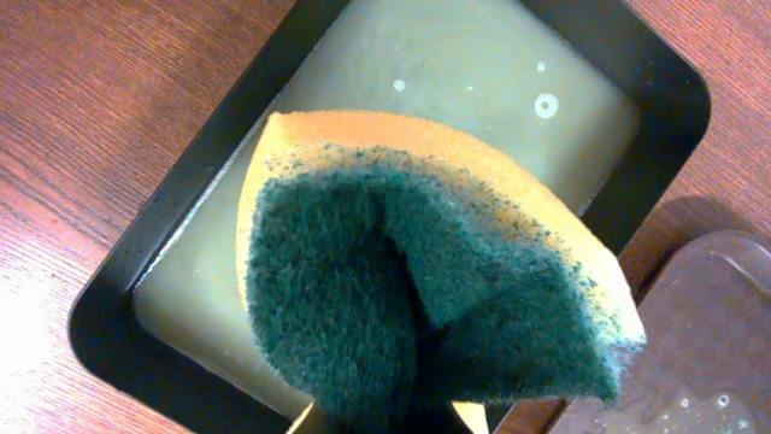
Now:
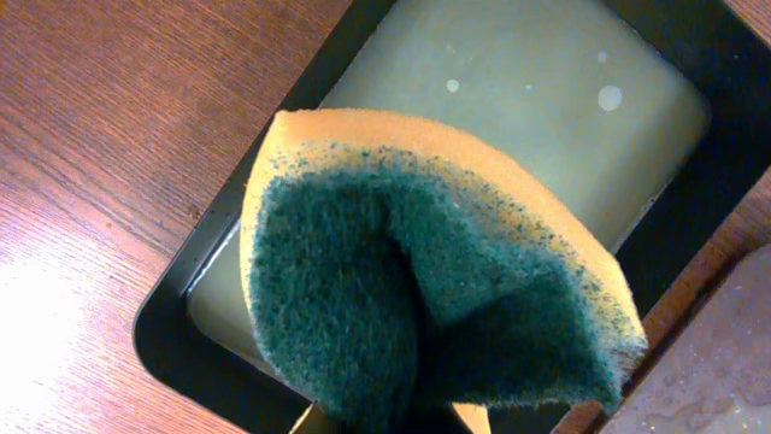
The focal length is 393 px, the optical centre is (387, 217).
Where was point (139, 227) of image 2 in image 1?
[85, 223]
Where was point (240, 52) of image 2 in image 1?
[194, 52]
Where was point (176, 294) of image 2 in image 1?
[119, 290]
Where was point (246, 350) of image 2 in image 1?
[194, 349]
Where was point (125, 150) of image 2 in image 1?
[75, 145]
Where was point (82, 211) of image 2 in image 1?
[26, 207]
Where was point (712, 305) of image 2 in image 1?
[654, 299]
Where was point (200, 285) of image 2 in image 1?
[147, 281]
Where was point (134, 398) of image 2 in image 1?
[71, 406]
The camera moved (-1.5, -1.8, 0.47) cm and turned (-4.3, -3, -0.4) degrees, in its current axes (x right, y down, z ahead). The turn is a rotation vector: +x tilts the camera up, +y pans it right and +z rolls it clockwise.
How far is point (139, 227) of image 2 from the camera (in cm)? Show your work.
In image 1: (85, 223)
Lens distortion: small
With the camera's turn undone = (85, 223) rotated by (4.3, 3, 0.4) degrees = (116, 192)
Parallax in y = 192 - 227 = -35 px
Pixels from centre = 192 - 217 = -25 px
Depth = (focal length * move down - pixels from centre * move ahead) / parallax = (393 * (-1.8) - (-25) * 0.47) / (-35) = (-707.4 - (-11.75)) / (-35) = -695.65 / (-35) = 19.9 cm
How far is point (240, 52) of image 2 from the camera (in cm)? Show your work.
In image 1: (194, 52)
Lens distortion: small
With the camera's turn undone = (194, 52) rotated by (4.3, 3, 0.4) degrees = (214, 19)
Parallax in y = 19 - 52 = -33 px
Pixels from centre = 19 - 217 = -198 px
Depth = (focal length * move down - pixels from centre * move ahead) / parallax = (393 * (-1.8) - (-198) * 0.47) / (-33) = (-707.4 - (-93.06)) / (-33) = -614.34 / (-33) = 18.6 cm
